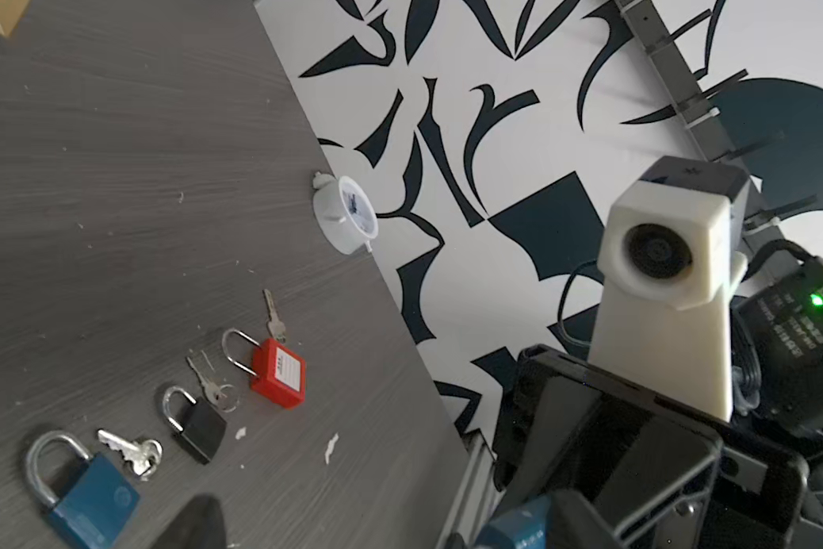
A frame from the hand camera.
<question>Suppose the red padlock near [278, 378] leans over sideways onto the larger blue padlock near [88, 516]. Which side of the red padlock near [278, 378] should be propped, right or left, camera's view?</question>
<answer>Left</answer>
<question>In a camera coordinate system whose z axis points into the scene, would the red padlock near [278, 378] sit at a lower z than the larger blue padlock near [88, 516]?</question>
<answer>No</answer>
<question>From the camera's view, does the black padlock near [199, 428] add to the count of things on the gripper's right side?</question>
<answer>No</answer>
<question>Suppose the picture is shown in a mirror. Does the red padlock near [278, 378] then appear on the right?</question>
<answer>Yes</answer>
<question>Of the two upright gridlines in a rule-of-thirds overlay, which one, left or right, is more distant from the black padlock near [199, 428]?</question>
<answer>Right</answer>
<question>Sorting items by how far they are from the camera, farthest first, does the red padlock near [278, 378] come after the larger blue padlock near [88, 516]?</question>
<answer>No</answer>
